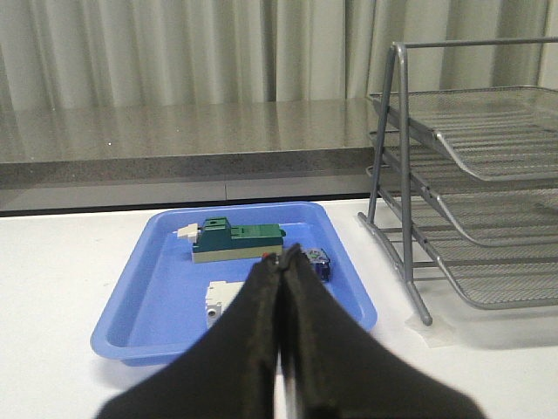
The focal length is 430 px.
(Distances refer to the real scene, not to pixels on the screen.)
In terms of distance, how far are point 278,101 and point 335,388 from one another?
1251 mm

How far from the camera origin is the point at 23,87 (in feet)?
3.995

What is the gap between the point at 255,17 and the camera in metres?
1.195

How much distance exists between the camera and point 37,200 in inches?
29.14

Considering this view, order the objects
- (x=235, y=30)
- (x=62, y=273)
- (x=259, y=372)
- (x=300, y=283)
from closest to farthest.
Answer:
1. (x=259, y=372)
2. (x=300, y=283)
3. (x=62, y=273)
4. (x=235, y=30)

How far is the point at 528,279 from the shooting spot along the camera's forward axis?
0.481 m

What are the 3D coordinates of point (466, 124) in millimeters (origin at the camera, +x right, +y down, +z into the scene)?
(246, -87, 568)

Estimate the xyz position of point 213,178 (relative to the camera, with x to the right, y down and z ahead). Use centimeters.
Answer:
(-11.5, -2.0, 74.2)

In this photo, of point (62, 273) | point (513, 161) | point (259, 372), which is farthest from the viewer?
point (62, 273)

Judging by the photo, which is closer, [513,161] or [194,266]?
[513,161]

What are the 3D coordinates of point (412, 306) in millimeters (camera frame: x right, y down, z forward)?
(143, 125, 462)

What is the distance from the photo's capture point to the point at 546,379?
0.359 m

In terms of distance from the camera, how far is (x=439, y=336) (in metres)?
0.417

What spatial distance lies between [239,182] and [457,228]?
440 millimetres

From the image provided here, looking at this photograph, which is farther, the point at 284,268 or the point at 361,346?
the point at 284,268

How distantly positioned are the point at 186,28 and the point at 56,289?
0.921 metres

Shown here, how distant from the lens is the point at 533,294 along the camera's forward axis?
456 millimetres

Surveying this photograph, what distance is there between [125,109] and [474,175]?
105.5 centimetres

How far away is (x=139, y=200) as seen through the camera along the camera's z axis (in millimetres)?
753

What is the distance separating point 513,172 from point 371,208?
0.243 meters

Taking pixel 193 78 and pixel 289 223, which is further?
pixel 193 78

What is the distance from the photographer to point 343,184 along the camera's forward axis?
763 mm

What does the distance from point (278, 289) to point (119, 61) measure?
1.271 m
